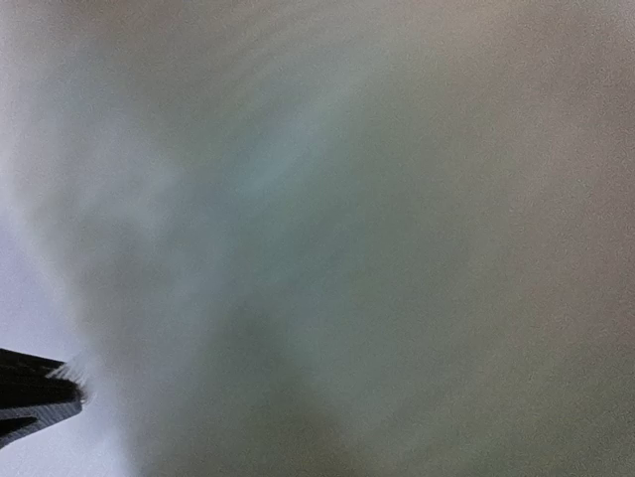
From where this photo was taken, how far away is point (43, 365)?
74 millimetres
